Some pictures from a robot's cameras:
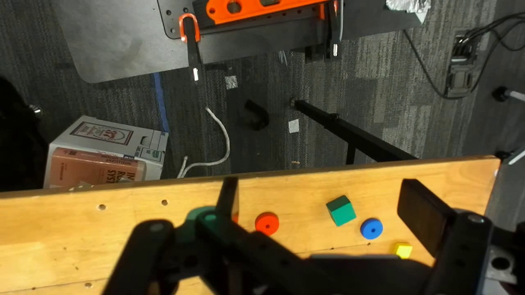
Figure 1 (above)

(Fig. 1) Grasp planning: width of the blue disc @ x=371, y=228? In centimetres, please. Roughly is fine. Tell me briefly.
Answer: 4 cm, roughly.
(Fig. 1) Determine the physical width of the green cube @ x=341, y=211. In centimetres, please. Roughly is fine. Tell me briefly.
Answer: 3 cm, roughly.
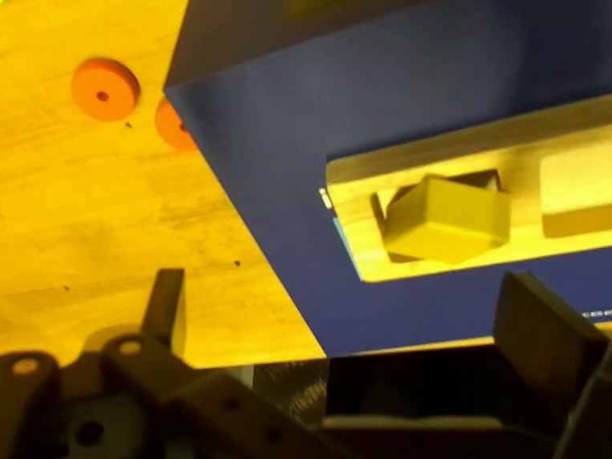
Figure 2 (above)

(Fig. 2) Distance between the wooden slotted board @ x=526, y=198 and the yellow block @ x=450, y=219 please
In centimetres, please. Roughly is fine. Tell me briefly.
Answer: Somewhere around 3 cm.
